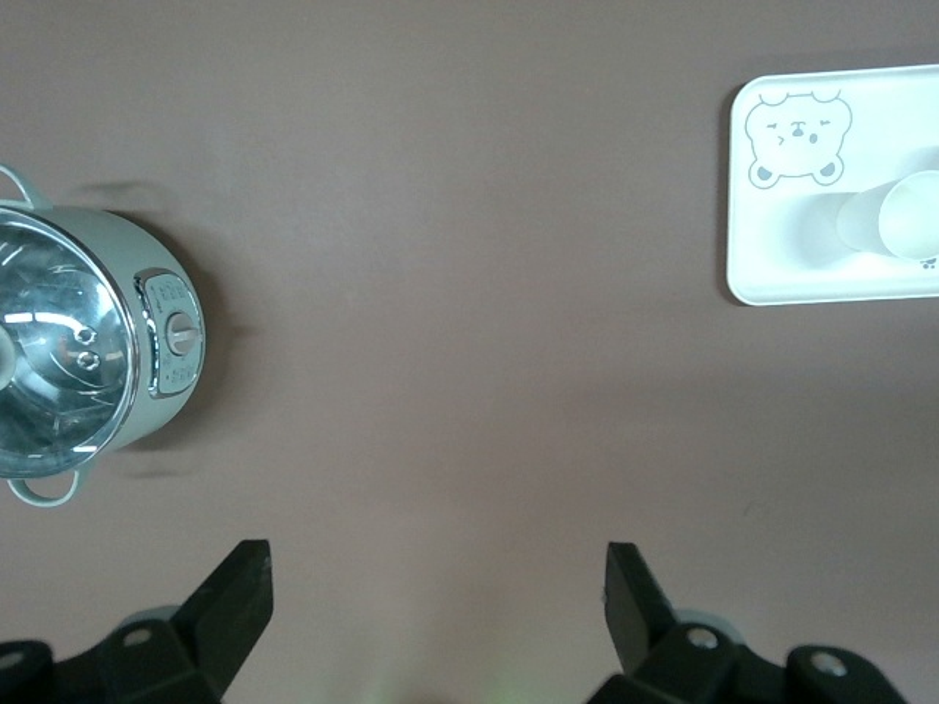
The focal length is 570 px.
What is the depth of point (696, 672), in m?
0.097
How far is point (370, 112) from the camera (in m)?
0.570
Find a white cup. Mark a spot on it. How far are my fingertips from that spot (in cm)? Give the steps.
Where the fingertips would meet: at (438, 573), depth ≈ 16.4 cm
White cup: at (891, 219), depth ≈ 50.3 cm
Forward = object depth − fingertip depth = 50.3 − 16.4 = 33.9 cm
Right of the fingertips ≈ 38.3 cm
Down from the fingertips ≈ -18.6 cm
Straight-line distance = √(forward² + right² + down²) = √(33.9² + 38.3² + (-18.6)²) = 54.4 cm
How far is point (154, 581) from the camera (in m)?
0.676
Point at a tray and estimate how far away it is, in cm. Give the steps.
Pixel: (816, 138)
Opposite edges: (833, 72), (833, 299)
Size in pixels = 299 − 72 = 227 px
Physical size ≈ 22.1 cm
Depth = focal length × physical size ÷ size in pixels = 570 × 22.1 ÷ 227 = 55.5 cm
